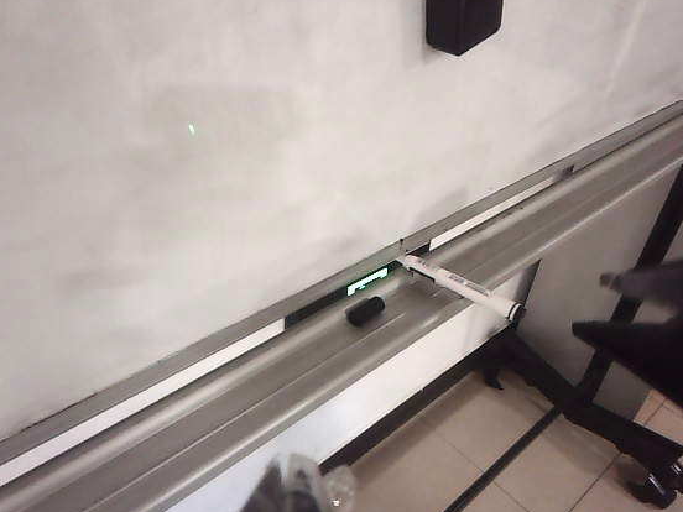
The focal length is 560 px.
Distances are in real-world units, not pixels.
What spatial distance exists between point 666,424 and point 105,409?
1.566 meters

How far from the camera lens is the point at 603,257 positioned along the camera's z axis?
1.261 meters

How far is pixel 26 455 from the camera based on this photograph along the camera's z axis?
338mm

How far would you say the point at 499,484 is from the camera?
1.424 metres

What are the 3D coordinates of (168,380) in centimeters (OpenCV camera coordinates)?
(-12.1, 8.7, 39.3)

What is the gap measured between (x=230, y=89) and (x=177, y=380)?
0.211 metres

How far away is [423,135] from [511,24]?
111mm

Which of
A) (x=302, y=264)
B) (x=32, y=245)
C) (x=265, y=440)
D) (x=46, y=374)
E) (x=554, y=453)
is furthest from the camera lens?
(x=554, y=453)

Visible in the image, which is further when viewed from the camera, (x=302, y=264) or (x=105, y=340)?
(x=302, y=264)

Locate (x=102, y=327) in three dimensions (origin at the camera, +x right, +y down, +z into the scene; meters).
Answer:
(-0.140, 0.042, 0.328)

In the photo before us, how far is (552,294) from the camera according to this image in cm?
145.7

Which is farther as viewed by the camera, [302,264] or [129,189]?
[302,264]

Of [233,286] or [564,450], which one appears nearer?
[233,286]

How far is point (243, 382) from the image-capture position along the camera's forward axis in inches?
16.63

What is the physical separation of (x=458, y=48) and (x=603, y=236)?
3.242 feet

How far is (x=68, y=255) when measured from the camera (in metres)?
0.287

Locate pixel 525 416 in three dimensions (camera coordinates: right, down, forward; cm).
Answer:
(52.1, 45.5, 159.9)

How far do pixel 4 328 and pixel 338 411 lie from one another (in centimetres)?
98.9

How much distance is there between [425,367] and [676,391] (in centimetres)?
110.8

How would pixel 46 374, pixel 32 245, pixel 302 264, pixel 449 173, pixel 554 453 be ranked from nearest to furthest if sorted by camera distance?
pixel 32 245, pixel 46 374, pixel 302 264, pixel 449 173, pixel 554 453

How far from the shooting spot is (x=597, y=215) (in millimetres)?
641

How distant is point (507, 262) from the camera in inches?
21.97

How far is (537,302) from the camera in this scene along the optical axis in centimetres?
151.4
